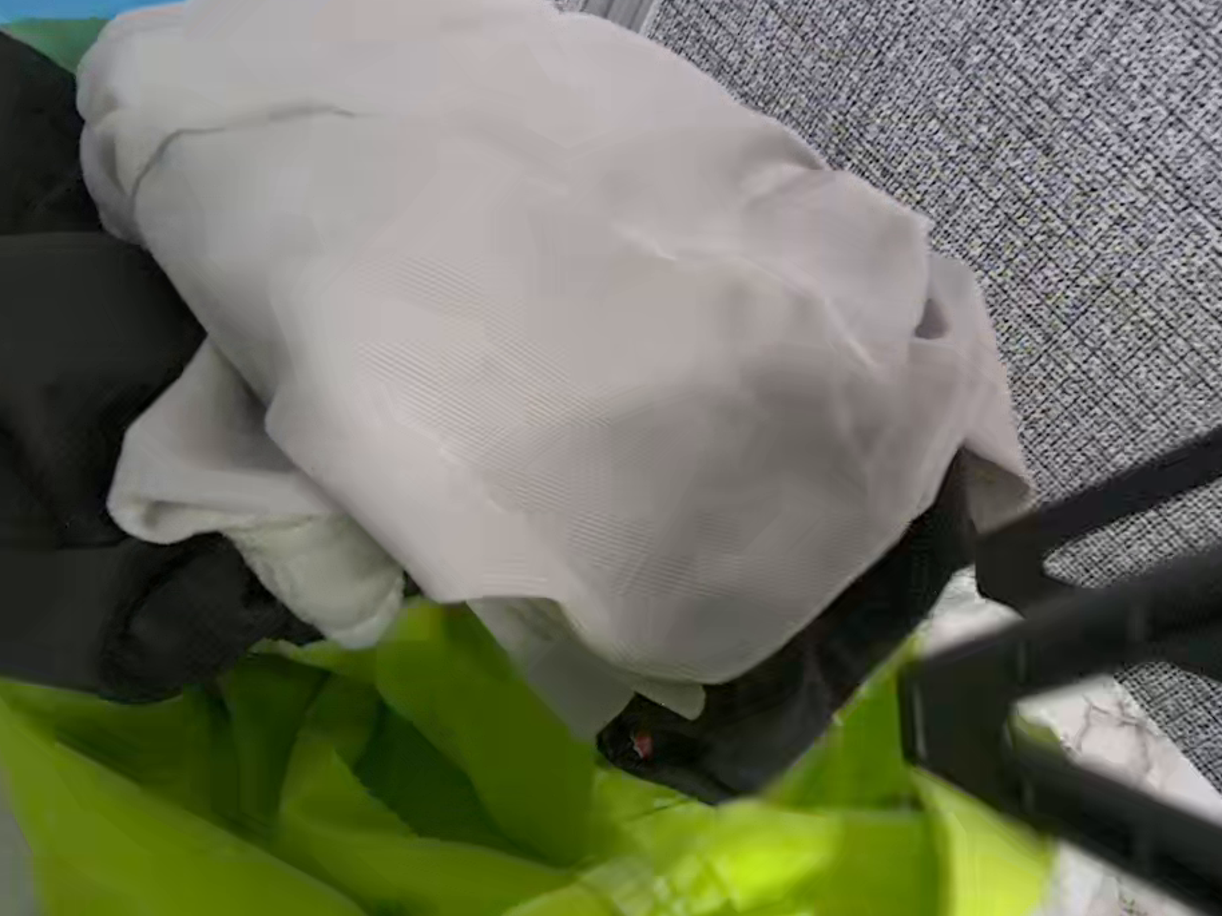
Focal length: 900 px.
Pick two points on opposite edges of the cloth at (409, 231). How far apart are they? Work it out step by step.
Real span ≈ 22.9 cm
Edge pixels: (104, 31), (889, 547)
Span in pixels = √((889 - 104)² + (547 - 31)²) = 939 px
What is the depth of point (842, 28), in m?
0.566
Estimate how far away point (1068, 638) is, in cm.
11.2
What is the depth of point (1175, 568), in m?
0.105
